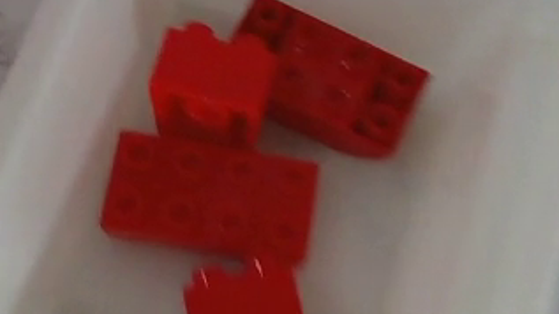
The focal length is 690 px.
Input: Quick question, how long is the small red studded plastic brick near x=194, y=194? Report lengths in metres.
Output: 0.061 m
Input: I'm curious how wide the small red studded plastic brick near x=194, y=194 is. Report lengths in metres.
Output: 0.032 m
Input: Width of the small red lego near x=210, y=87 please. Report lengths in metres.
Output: 0.032 m
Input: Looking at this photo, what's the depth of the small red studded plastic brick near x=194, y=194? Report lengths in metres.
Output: 0.208 m
